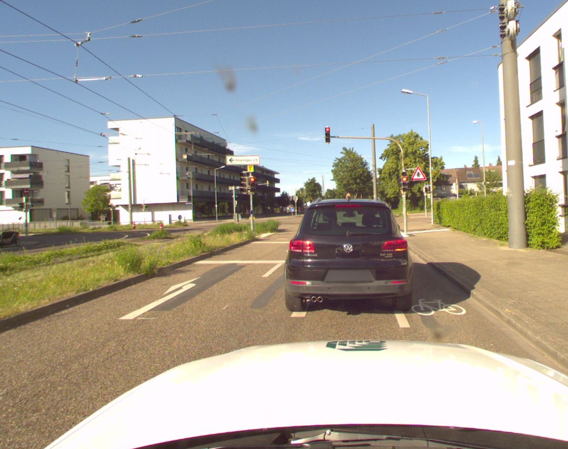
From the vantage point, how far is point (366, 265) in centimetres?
466

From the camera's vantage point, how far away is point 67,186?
74548 millimetres

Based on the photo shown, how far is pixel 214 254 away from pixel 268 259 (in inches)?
93.3

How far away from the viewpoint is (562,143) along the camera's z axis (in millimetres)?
12899

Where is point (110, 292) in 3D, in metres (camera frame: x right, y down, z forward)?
(-3.04, 1.19, 7.45)

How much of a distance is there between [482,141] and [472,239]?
20.1 meters

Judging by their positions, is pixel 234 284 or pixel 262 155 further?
pixel 262 155

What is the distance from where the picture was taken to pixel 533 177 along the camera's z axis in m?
15.5

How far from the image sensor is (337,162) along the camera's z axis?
66.9 meters

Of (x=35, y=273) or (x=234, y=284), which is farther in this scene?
(x=35, y=273)

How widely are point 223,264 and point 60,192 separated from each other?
73.0 meters

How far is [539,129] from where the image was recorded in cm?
1484

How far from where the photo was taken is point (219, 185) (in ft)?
251

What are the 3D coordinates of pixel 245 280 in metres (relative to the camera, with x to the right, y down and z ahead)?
(-0.71, 1.12, 7.82)

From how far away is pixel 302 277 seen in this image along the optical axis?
4.93 m

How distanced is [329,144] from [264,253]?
9.25 meters

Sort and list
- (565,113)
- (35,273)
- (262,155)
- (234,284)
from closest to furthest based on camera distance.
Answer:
1. (234,284)
2. (35,273)
3. (565,113)
4. (262,155)

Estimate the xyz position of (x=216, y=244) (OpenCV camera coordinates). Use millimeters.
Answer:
(-2280, 676, 13923)

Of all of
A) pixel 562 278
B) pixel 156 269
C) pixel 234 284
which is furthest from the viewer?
pixel 156 269

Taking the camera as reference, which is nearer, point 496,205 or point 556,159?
point 496,205

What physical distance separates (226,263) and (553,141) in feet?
45.5

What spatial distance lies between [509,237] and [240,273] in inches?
304

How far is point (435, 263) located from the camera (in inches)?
336
